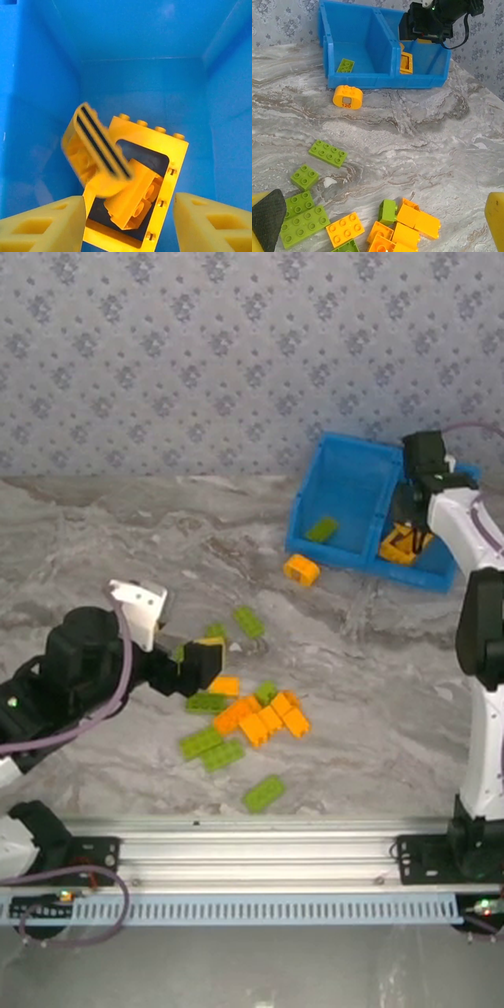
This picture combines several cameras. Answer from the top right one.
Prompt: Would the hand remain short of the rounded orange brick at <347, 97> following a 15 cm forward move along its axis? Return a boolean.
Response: True

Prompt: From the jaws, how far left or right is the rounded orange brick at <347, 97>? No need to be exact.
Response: That's 0.08 m left.

